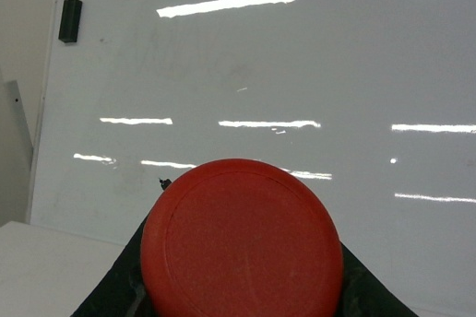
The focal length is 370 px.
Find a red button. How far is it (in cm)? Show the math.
Position in the image: (242, 251)
Opposite edges: (141, 246), (339, 246)
Apparent span = 339 - 141 = 198 px
Real span: about 3.7 cm
Distance from the camera = focal length * real span / apparent span = 370 * 3.7 / 198 = 6.9 cm
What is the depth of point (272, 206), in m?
0.07
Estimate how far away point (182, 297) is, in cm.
6.3
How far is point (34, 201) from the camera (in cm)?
106.3
